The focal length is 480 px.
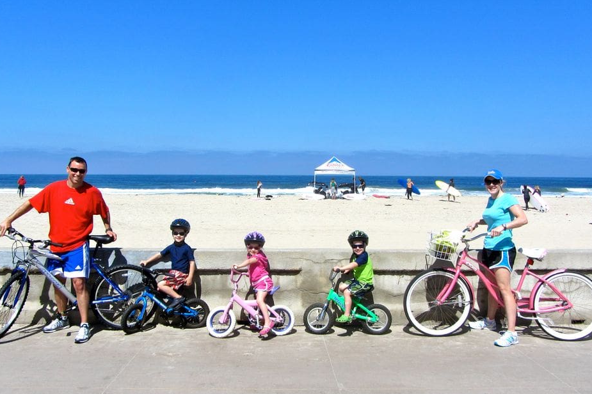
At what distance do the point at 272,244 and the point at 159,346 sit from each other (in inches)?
366

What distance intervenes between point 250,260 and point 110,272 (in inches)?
59.0

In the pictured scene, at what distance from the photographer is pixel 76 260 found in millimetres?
4599

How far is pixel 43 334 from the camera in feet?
15.5

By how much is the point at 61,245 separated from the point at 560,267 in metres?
5.15

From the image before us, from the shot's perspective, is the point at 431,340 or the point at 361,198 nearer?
the point at 431,340

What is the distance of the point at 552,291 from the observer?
4924mm

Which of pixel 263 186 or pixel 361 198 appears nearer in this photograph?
pixel 361 198

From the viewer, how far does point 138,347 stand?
14.5ft

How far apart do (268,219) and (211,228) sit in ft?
13.7

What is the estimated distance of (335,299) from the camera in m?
4.84

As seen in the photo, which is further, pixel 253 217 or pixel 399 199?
pixel 399 199

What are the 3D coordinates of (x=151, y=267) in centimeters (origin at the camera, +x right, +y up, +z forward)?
(-156, -77, 512)

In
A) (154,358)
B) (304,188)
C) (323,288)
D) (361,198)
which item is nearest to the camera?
(154,358)

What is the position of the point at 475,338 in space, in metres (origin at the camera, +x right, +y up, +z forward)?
(1.81, -1.42, 4.79)

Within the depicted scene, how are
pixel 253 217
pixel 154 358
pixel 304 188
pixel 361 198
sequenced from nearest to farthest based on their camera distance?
pixel 154 358 → pixel 253 217 → pixel 361 198 → pixel 304 188

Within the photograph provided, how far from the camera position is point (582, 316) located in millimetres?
5117

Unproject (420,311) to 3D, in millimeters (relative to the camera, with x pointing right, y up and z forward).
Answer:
(1333, -1227, 5110)

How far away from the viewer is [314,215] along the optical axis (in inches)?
944

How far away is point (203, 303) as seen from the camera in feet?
16.2

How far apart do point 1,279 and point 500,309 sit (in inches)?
211

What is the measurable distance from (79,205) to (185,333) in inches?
65.3

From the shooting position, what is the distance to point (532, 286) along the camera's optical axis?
16.9 ft
